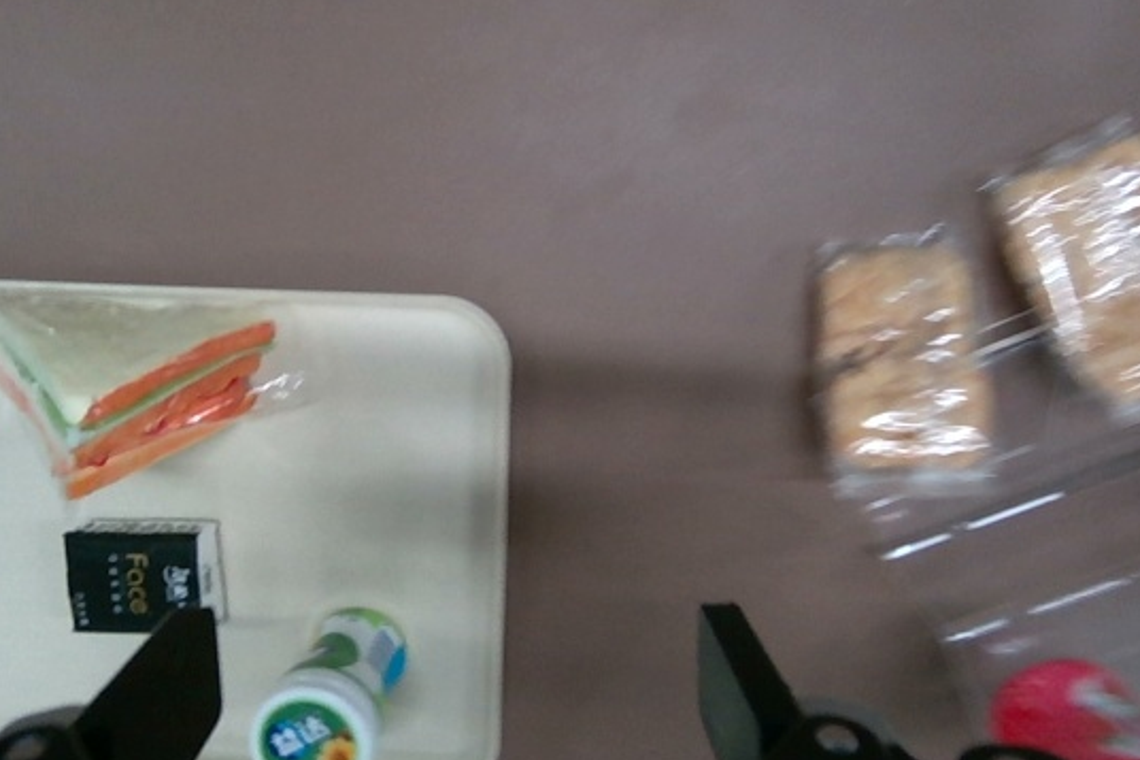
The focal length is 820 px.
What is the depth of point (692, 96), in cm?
39.2
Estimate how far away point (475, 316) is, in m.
0.411
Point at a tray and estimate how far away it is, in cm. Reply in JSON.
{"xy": [360, 494], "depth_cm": 43.0}
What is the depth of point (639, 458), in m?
0.416
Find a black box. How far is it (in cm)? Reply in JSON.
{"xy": [137, 569], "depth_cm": 41.3}
